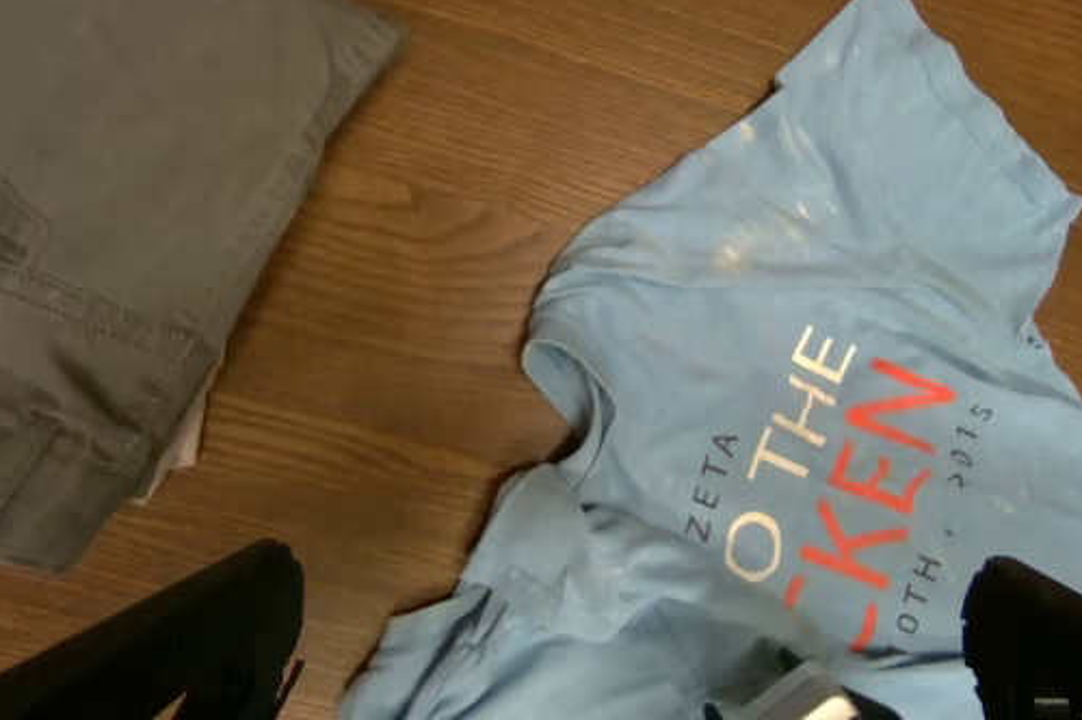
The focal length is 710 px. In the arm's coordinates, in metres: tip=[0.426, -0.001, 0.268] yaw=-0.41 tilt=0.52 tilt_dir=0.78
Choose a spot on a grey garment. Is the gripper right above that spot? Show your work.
Grey garment: at (163, 68)
Where the gripper would land: (526, 410)
Offset right in the picture ~ -0.142 m
Offset up in the picture ~ 0.138 m
Picture right, in the arm's axes = (cos(yaw), sin(yaw)) = (cos(-0.41), sin(-0.41)) = (0.917, -0.399)
Picture up, in the arm's axes = (-sin(yaw), cos(yaw)) = (0.399, 0.917)
Move = offset right * picture right + offset up * picture up = -0.142 * (0.917, -0.399) + 0.138 * (0.399, 0.917) = (-0.075, 0.183) m
Goal = tip + move = (0.426, -0.001) + (-0.075, 0.183) = (0.351, 0.182) m
Distance to move = sqrt((-0.075)**2 + 0.183**2) = 0.198 m
Lined up (within 0.02 m)? 0.198 >= 0.02, so no
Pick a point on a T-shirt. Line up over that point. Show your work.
T-shirt: at (849, 442)
Where the gripper would land: (526, 410)
Offset right in the picture ~ 0.177 m
Offset up in the picture ~ -0.019 m
Picture right, in the arm's axes = (cos(yaw), sin(yaw)) = (cos(-0.41), sin(-0.41)) = (0.917, -0.399)
Picture up, in the arm's axes = (-sin(yaw), cos(yaw)) = (0.399, 0.917)
Move = offset right * picture right + offset up * picture up = 0.177 * (0.917, -0.399) + (-0.019) * (0.399, 0.917) = (0.155, -0.088) m
Goal = tip + move = (0.426, -0.001) + (0.155, -0.088) = (0.581, -0.089) m
Distance to move = sqrt(0.155**2 + (-0.088)**2) = 0.178 m
Lined up to begin with (within 0.02 m)? 0.178 >= 0.02, so no
